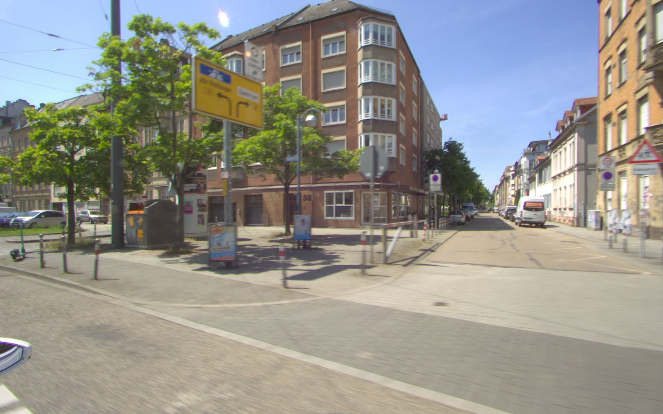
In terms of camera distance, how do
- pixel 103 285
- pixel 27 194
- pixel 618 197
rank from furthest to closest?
1. pixel 27 194
2. pixel 618 197
3. pixel 103 285

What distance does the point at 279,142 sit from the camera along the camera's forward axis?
15.0 meters

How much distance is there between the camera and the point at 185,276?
7.77 m

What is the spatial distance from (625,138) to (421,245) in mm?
15178

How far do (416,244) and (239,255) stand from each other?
7740mm

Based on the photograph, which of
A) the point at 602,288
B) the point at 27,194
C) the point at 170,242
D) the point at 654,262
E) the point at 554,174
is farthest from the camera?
the point at 27,194

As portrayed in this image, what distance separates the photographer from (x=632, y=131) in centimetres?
1807

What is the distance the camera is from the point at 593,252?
12123 mm

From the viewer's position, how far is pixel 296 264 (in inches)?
365

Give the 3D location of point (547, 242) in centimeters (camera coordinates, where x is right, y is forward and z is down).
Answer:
(1014, 1598, 130)

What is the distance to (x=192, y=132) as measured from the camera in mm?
11733

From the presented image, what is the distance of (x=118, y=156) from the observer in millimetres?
12811

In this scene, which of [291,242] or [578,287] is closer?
[578,287]

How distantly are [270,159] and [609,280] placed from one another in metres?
11.8

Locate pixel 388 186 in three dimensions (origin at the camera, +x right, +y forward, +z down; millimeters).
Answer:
(4223, 25048, -1918)

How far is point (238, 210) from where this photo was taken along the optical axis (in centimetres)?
3218

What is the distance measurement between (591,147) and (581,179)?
100 inches

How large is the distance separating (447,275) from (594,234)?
701 inches

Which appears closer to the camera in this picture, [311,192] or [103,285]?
[103,285]

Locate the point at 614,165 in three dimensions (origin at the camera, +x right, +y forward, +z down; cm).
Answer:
(1346, 1616, -220)

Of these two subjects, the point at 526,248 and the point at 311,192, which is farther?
the point at 311,192

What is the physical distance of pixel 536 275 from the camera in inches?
309

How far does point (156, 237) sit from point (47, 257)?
313cm
